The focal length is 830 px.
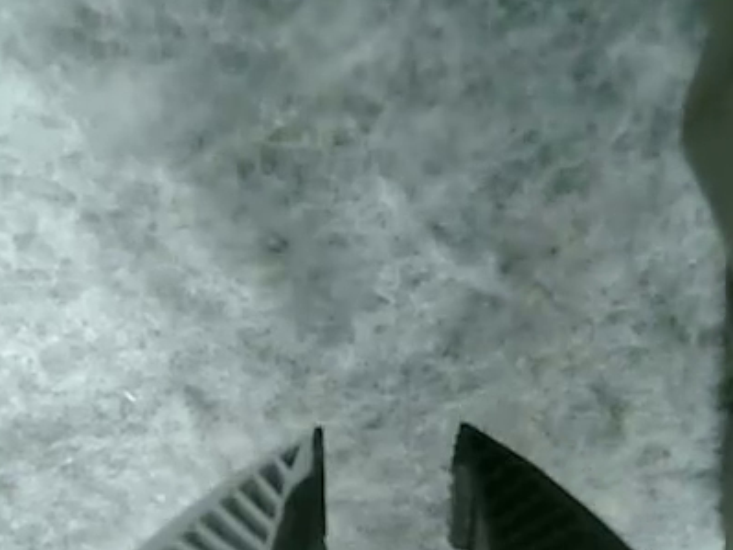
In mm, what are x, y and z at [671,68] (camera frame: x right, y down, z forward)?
(39, -26, 107)

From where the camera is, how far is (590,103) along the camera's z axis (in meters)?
0.11

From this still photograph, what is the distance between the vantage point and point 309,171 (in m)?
0.12

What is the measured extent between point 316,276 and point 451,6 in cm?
4.4

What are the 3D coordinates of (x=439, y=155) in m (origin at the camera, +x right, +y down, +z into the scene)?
(0.010, -0.016, 0.114)

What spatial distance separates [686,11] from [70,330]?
9.9 centimetres

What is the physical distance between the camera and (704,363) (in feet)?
0.45

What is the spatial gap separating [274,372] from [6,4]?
0.07m

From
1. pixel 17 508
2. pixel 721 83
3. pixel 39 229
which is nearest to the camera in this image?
pixel 721 83

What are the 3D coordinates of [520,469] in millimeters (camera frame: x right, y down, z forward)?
(21, 27, 114)

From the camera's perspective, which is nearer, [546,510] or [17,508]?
[546,510]

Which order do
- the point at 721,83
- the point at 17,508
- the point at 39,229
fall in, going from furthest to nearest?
1. the point at 17,508
2. the point at 39,229
3. the point at 721,83

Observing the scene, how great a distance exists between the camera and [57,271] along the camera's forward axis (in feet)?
0.41

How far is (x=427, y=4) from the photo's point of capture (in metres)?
0.10

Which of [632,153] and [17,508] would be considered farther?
[17,508]

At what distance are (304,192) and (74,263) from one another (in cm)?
3.6

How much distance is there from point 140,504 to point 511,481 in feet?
0.25

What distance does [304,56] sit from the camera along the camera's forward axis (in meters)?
0.11

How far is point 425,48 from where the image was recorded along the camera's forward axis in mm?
105

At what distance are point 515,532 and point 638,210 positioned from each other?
4.9 centimetres

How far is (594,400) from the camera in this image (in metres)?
0.14

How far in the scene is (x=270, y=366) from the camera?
136 mm
